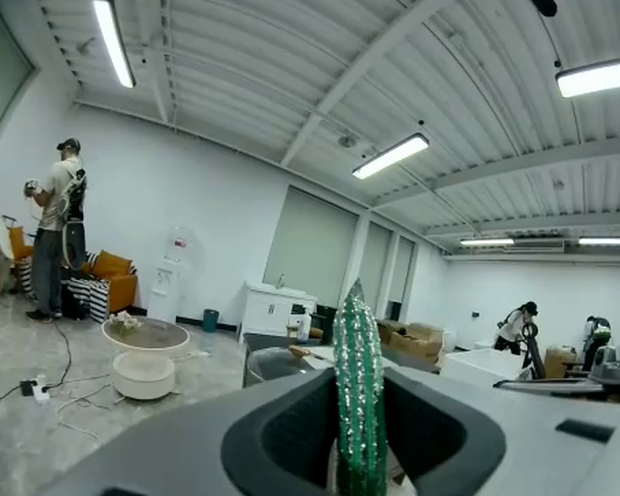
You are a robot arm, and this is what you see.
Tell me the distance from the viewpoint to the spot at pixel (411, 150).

around 1.86 metres

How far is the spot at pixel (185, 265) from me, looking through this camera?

around 2.80 metres

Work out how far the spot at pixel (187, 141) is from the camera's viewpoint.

around 2.89 metres

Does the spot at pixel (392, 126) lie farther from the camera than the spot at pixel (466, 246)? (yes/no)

no

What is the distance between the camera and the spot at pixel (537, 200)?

around 1.87 metres

